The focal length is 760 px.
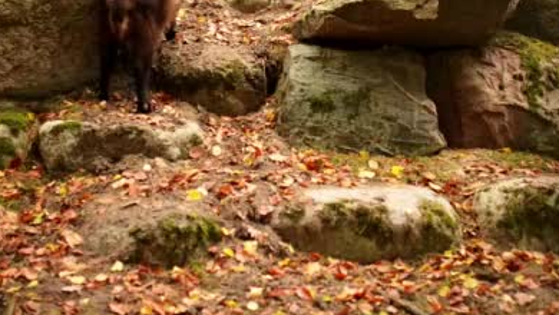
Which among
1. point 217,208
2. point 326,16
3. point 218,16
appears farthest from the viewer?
point 218,16

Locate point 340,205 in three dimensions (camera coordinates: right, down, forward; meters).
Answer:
(0.56, 0.44, 7.05)

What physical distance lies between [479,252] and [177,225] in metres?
2.84

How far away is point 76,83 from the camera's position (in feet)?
29.1

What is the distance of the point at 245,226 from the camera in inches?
271

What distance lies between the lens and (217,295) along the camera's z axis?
6155mm

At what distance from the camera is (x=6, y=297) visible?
19.2ft

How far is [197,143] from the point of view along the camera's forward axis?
797cm

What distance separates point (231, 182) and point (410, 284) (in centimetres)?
198

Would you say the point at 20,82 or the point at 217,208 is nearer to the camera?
the point at 217,208

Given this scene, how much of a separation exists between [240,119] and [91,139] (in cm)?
187

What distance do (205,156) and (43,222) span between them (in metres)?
1.79

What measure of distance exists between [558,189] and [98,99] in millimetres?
5101

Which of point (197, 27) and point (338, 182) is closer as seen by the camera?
point (338, 182)

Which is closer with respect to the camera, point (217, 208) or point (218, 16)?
point (217, 208)

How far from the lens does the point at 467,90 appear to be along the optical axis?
9.18 metres

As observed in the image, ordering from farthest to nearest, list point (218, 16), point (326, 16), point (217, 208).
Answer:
point (218, 16) > point (326, 16) > point (217, 208)

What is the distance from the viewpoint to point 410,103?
8877 mm

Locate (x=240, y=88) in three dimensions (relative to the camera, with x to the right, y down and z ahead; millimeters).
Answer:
(-466, -822, 8959)

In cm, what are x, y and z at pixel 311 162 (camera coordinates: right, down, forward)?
(34, 5, 799)

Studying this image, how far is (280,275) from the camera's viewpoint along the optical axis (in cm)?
649

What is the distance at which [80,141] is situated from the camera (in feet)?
25.1

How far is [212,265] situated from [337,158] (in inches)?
92.3
